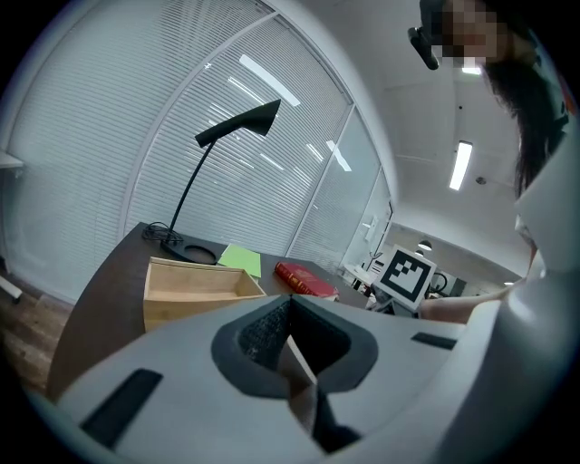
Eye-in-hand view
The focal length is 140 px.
I need to know if the marker cube @ (406, 275) is closer than 100 mm to the camera. (Y/N)
=> N.
Which is the far one, the wooden holder @ (195, 288) or the red book @ (306, 278)?
=> The red book.
So how far away from us is the spot at (192, 298) in this picture? Roughly is fine.
=> 256 mm.
What depth would a depth sensor at the camera report for the spot at (175, 239)? Roughly is fine.
=> 399 mm.
Quick one: depth of the green notebook @ (239, 261)? Roughly is fine.
=> 501 mm.
please estimate depth for the spot at (305, 115)
Roughly is fine.
=> 807 mm.
